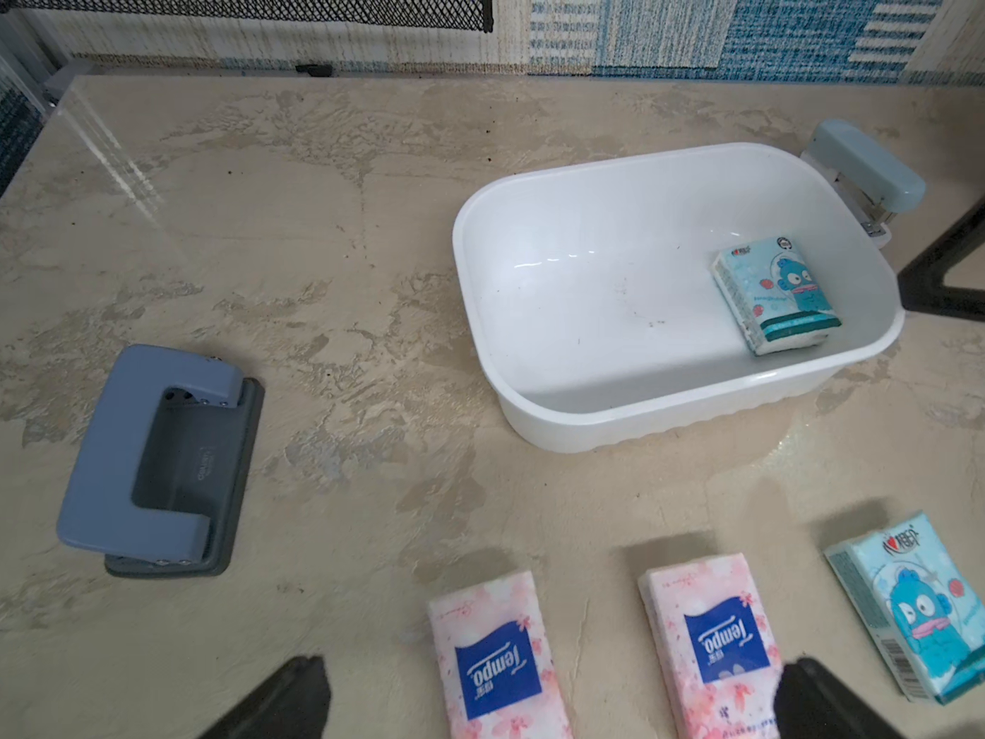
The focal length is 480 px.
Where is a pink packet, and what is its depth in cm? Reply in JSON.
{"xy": [509, 719], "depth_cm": 19.4}
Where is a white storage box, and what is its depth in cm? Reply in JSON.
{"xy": [608, 337], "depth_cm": 31.4}
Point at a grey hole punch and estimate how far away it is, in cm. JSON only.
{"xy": [193, 398], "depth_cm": 25.6}
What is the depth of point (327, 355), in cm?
30.0
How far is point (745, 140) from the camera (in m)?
0.420
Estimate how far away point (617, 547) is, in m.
0.258
